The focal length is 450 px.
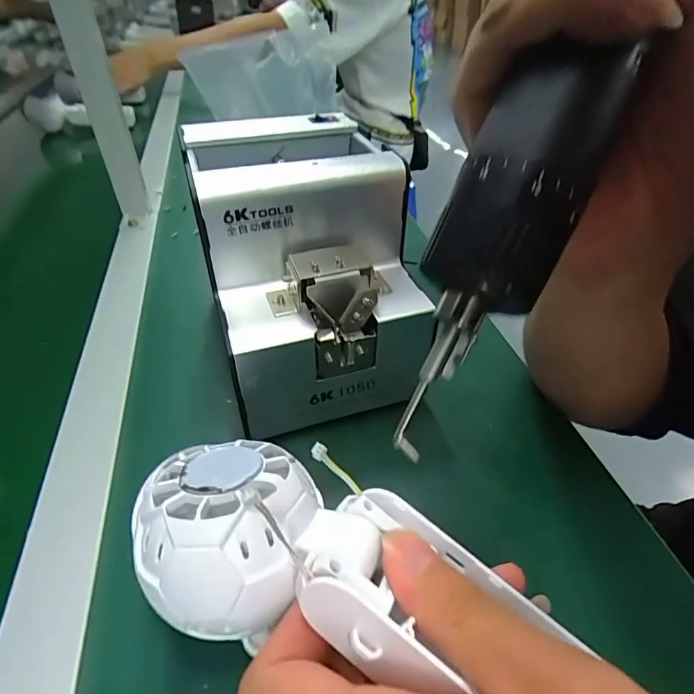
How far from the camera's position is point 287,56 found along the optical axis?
46.4cm

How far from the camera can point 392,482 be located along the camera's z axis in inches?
11.88

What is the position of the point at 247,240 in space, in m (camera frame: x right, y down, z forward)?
(-0.057, -0.061, 0.258)

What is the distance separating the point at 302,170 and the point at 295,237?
3.8 cm

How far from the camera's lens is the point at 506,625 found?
0.115 meters

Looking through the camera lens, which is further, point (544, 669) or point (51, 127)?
point (51, 127)

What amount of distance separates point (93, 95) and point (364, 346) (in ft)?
1.220

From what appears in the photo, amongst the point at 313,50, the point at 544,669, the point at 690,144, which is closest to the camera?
the point at 544,669

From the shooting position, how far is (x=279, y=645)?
0.127 metres

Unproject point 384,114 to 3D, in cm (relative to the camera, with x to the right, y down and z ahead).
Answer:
(10.3, -64.2, 125.2)

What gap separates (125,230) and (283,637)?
48.7cm

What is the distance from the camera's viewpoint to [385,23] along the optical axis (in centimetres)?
110.4

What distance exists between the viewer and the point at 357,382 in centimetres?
28.6

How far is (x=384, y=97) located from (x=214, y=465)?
128.5cm

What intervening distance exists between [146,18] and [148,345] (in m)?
1.662

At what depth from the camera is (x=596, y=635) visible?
9.94 inches

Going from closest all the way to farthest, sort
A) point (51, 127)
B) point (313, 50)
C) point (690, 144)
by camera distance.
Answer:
point (690, 144) → point (313, 50) → point (51, 127)

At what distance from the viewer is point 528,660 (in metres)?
0.105

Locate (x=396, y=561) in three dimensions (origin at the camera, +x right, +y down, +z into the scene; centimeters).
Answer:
(1.5, 6.5, 13.7)

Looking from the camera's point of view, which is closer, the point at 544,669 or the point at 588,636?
the point at 544,669

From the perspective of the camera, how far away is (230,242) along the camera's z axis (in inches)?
10.07

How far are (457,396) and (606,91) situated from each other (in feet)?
0.700
